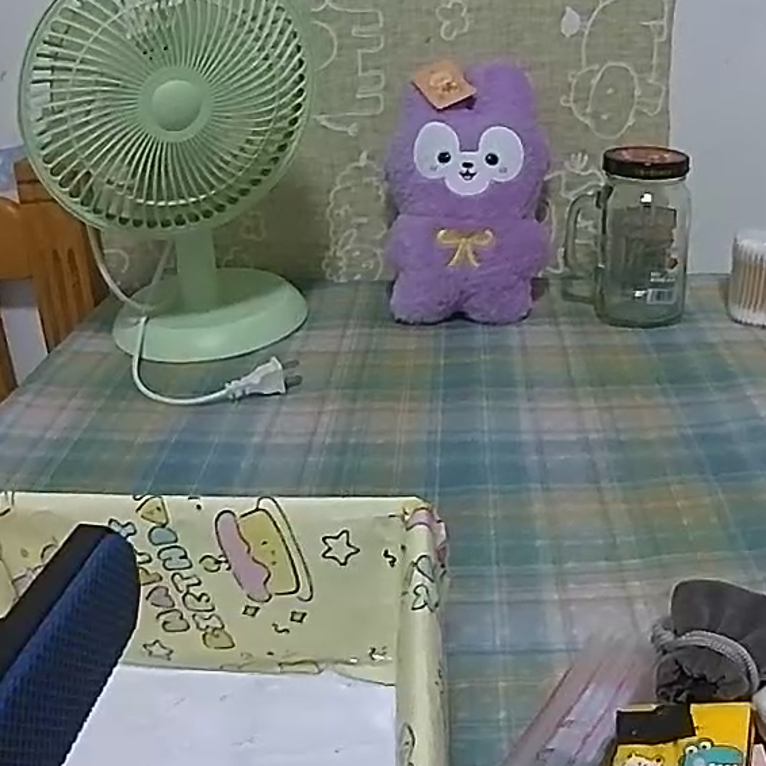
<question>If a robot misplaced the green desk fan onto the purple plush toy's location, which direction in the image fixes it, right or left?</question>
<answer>Left.</answer>
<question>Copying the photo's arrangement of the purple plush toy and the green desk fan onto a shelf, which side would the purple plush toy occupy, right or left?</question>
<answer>Right.</answer>
